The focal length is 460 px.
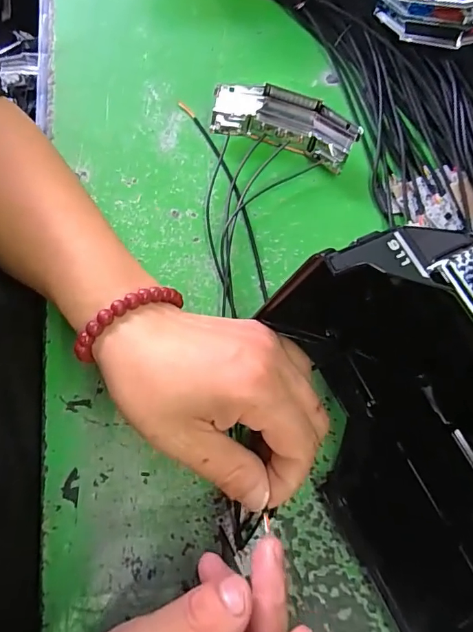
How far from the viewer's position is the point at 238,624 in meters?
0.189

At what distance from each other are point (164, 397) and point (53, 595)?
0.472 ft

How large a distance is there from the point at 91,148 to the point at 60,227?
4.07 inches

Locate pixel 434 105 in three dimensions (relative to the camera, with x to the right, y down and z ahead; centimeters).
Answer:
(13.8, -14.7, 31.2)

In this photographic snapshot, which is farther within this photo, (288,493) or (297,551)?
(297,551)

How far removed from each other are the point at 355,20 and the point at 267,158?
0.120 m

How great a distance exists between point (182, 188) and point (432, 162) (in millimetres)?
172

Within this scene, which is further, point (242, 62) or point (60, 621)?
point (242, 62)

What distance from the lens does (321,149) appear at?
301 millimetres

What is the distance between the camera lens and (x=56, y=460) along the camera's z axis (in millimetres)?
278

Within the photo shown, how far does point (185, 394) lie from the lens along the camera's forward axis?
0.205m

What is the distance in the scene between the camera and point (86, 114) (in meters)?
0.321

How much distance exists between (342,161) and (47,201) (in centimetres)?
18.8

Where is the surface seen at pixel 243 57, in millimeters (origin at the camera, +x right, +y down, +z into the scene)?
(5, -197, 329)

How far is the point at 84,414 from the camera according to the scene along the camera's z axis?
0.927 ft

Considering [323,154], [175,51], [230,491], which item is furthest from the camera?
[175,51]

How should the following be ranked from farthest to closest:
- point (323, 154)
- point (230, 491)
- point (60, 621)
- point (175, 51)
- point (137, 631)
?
point (175, 51), point (323, 154), point (60, 621), point (230, 491), point (137, 631)

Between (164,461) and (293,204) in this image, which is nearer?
(164,461)

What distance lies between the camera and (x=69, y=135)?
0.319 m

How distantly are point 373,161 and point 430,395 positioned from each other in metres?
0.156

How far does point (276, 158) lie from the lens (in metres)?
0.310

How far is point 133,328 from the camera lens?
0.732 feet

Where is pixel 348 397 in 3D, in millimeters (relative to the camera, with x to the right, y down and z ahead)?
(65, 46, 281)
